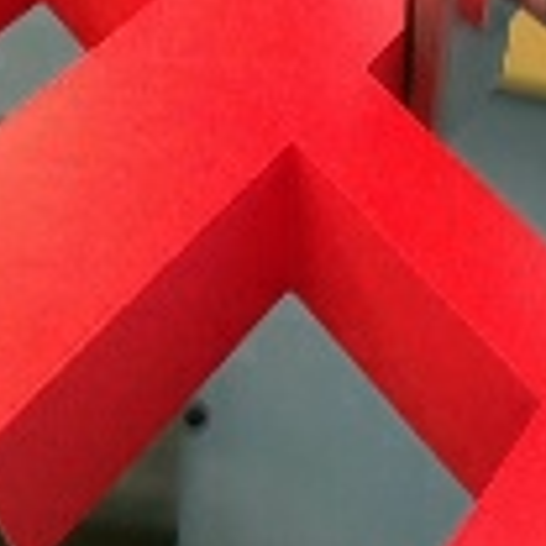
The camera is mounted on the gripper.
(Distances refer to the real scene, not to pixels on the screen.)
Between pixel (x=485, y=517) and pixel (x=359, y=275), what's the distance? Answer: 3.7 centimeters
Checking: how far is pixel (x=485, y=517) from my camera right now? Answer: 9.8 centimeters
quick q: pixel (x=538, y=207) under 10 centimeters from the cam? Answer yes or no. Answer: no
